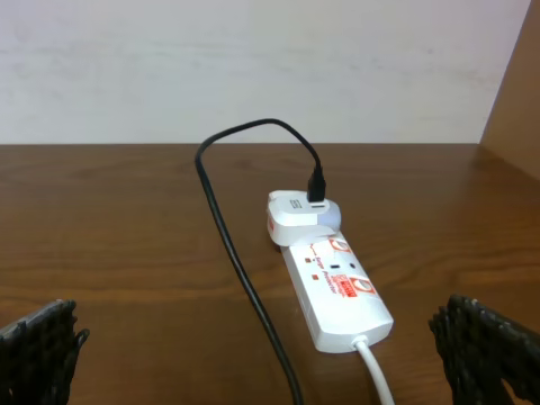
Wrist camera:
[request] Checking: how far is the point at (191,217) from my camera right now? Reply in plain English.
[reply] 16.5 in from the camera.
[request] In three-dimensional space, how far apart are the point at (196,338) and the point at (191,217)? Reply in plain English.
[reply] About 6.6 in apart.
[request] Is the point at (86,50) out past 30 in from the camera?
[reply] No
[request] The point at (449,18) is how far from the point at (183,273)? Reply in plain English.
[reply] I get 22.5 in.
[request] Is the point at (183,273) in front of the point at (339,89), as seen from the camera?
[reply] Yes
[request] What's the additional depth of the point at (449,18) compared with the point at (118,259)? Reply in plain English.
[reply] That's about 9.6 in.
